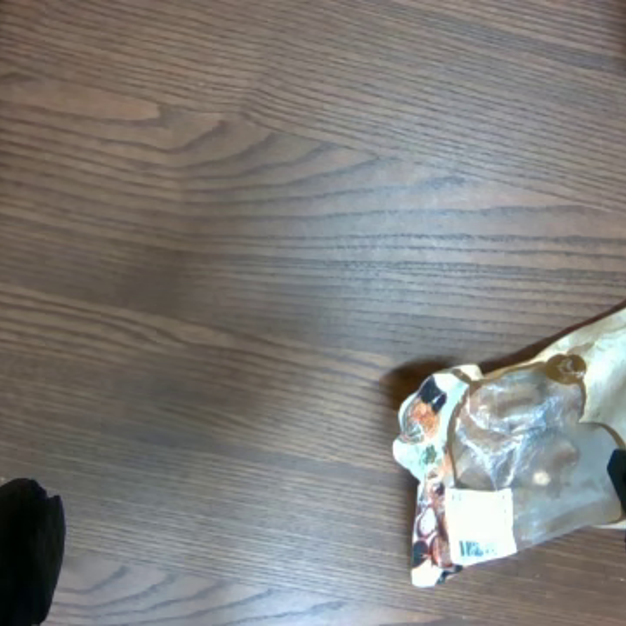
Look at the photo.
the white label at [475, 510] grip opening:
1.6 inches
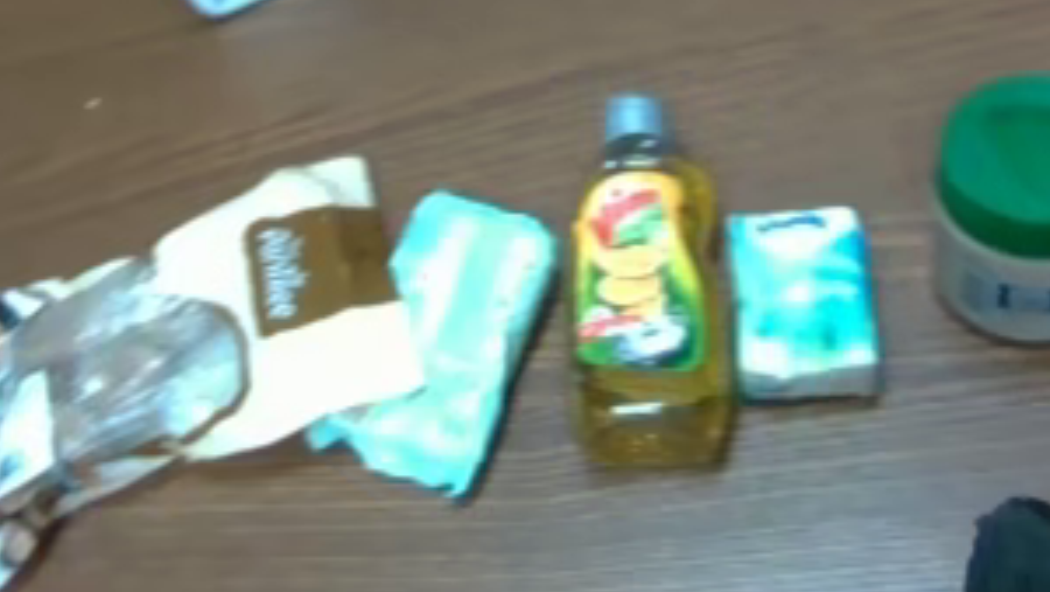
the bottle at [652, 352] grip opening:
2.1 inches
